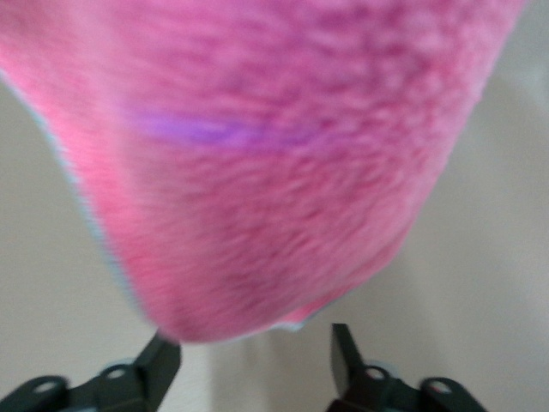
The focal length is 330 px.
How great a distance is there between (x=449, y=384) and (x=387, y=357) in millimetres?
156

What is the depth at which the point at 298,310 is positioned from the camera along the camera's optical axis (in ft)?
0.390

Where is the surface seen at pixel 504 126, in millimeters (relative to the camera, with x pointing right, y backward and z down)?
(247, -358, -90)

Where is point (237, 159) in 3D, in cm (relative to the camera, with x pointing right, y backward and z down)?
(-1.3, -10.6, -1.6)

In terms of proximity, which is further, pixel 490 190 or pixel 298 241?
pixel 490 190

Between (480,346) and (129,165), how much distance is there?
0.277 m

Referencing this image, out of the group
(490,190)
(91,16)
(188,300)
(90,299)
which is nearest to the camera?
(91,16)

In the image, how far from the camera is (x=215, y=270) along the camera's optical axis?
0.386 feet

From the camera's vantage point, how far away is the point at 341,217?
117mm

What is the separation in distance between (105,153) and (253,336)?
0.184 meters

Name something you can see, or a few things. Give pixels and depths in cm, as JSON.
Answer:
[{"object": "towel", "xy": [274, 172], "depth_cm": 10.8}]

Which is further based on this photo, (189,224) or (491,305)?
(491,305)

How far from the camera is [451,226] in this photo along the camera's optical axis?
11.73 inches

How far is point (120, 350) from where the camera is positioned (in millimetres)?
238

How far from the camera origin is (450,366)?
0.245 meters

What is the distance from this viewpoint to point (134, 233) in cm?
11.5

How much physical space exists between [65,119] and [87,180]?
0.020m

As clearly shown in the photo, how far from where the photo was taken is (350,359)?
0.402 feet
